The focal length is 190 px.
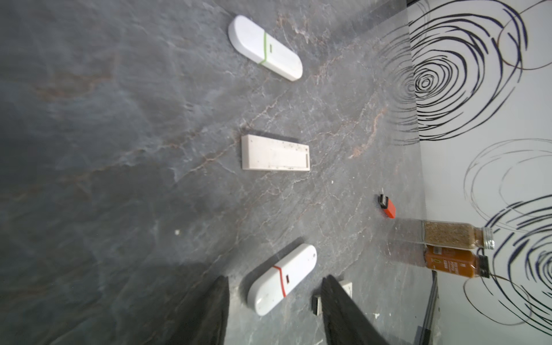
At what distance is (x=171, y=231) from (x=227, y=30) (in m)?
0.103

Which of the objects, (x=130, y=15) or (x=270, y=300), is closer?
(x=130, y=15)

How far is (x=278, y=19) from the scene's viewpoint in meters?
0.139

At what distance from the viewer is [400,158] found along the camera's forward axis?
14.13 inches

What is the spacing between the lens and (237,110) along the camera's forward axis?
0.110 metres

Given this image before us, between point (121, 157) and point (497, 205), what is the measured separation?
0.729m

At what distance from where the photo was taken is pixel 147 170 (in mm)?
78

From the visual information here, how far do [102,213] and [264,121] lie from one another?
89 millimetres

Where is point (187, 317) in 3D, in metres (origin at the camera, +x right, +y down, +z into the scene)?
(-0.038, 0.059, 0.085)

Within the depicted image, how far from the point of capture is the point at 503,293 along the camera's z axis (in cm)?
49.1

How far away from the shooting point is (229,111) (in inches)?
4.16

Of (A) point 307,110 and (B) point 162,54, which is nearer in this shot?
(B) point 162,54

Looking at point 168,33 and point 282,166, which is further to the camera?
point 282,166

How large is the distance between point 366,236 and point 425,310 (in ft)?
1.315

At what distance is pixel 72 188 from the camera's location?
6.3 centimetres

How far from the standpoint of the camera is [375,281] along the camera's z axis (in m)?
0.242

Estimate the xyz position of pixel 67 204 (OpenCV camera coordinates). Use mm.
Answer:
(-66, 9, 62)
